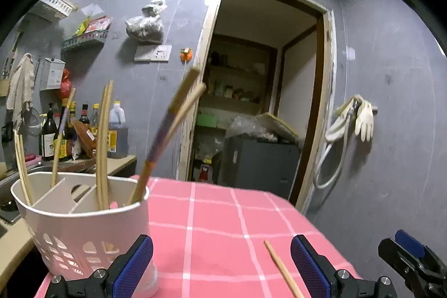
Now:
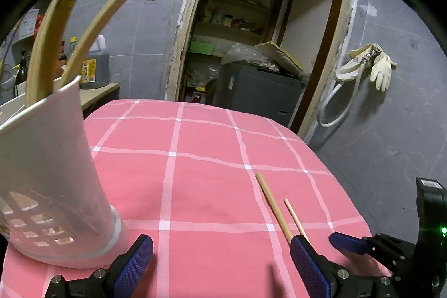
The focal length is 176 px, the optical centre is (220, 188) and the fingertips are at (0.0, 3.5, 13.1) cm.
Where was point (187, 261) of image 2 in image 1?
out of view
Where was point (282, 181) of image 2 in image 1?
[273, 245]
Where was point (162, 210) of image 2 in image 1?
[184, 266]
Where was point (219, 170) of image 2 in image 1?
[224, 240]
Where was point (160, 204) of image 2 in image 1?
[183, 262]
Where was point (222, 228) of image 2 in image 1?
[226, 279]
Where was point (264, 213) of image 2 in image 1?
[258, 268]
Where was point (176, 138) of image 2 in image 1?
[192, 215]
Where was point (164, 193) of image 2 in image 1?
[185, 255]
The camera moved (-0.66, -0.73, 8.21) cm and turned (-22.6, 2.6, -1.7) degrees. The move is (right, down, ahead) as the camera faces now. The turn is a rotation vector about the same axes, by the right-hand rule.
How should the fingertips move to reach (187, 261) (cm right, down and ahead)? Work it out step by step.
In image 1: out of view, so can't triangulate
Estimated depth ≈ 13.4 cm
Right of the camera ≈ -2.7 cm
Down from the camera ≈ 6.0 cm
Offset = (right, down, depth) − fingertips = (-2.7, 6.0, 13.4) − (0.0, 3.5, 13.1) = (-2.7, 2.5, 0.3) cm
If I closed now, would that point be between the fingertips? no
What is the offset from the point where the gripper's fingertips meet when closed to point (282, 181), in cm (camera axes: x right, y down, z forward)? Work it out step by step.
In image 1: (273, 245)
Lens distortion: too large to triangulate
Estimated depth ≈ 24.1 cm
Right of the camera ≈ 9.0 cm
Down from the camera ≈ -0.9 cm
Offset = (right, down, depth) − fingertips = (9.0, -0.9, 24.1) − (0.0, 3.5, 13.1) = (9.0, -4.4, 11.0) cm
If I closed now, would that point be between the fingertips? no
